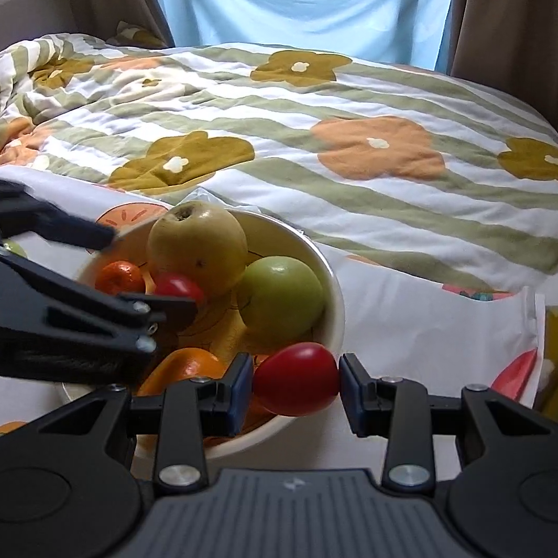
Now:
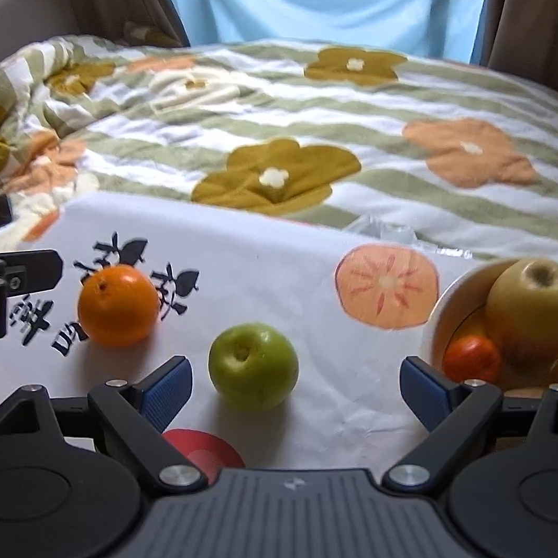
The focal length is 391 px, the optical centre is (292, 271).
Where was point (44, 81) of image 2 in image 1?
[29, 75]
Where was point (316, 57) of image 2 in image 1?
[267, 60]
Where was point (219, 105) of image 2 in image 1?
[163, 102]
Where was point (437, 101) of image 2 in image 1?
[365, 101]
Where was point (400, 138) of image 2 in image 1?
[305, 132]
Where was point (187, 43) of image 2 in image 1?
[171, 44]
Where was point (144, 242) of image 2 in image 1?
hidden
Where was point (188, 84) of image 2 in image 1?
[145, 82]
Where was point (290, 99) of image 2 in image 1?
[227, 97]
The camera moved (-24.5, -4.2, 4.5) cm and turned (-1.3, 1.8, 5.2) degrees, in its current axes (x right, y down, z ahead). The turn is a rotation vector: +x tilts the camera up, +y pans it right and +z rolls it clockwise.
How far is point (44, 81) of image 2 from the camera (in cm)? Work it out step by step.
Match in image 1: (29, 75)
Lens distortion: too large to triangulate
Depth by eye ≈ 89.0 cm
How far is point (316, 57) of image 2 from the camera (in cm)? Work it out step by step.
Match in image 1: (267, 60)
Lens distortion: too large to triangulate
Depth by eye ≈ 103.2 cm
